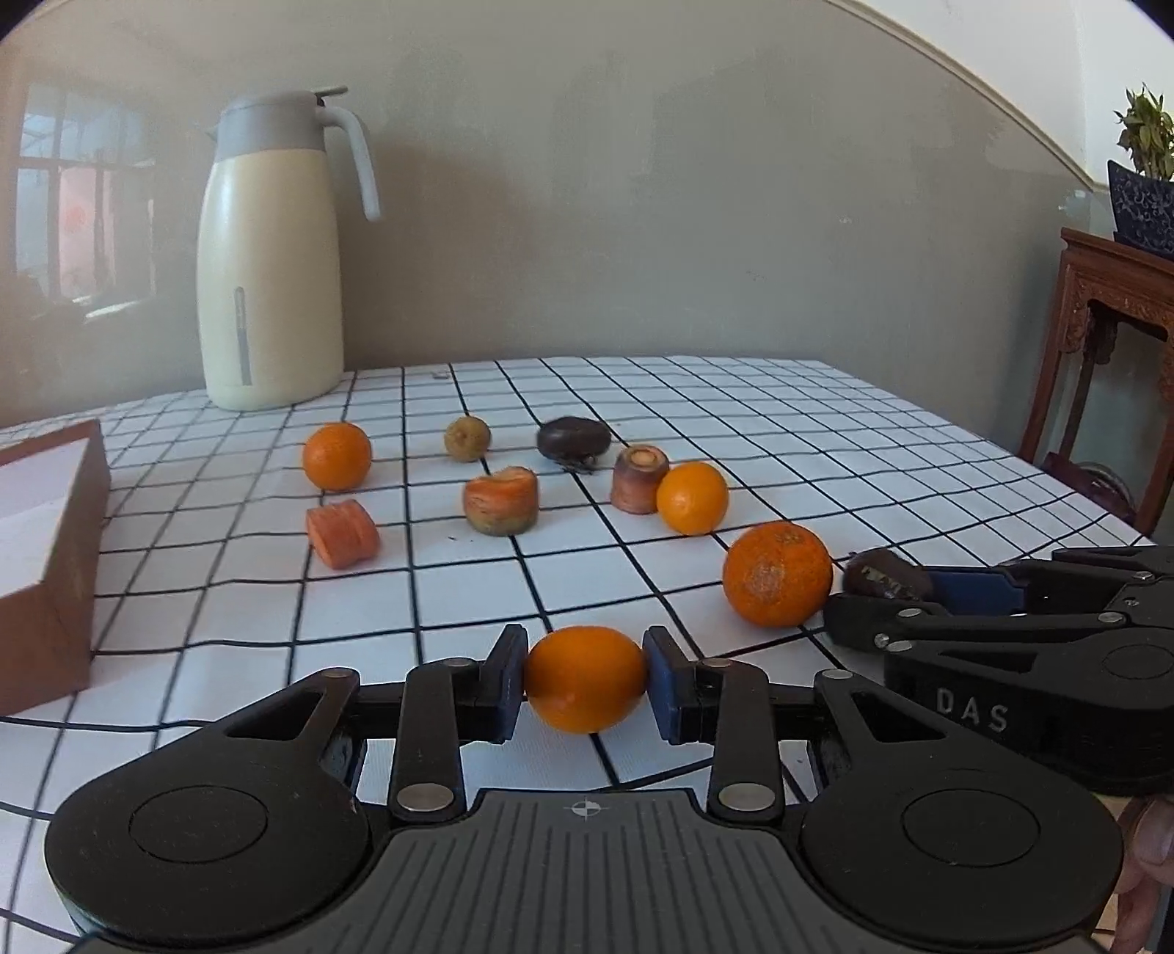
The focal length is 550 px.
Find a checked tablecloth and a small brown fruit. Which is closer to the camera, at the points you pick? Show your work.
Checked tablecloth: pixel (771, 426), depth: about 42.6 cm
Small brown fruit: pixel (467, 439), depth: about 31.5 cm
Compare the depths: 31.5 < 42.6
Closer to the camera: small brown fruit
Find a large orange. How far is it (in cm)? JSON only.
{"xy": [776, 574], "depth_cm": 18.8}
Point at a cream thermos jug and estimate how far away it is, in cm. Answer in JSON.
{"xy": [272, 257], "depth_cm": 34.8}
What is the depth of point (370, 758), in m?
0.134
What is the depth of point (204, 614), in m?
0.182
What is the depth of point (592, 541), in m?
0.257
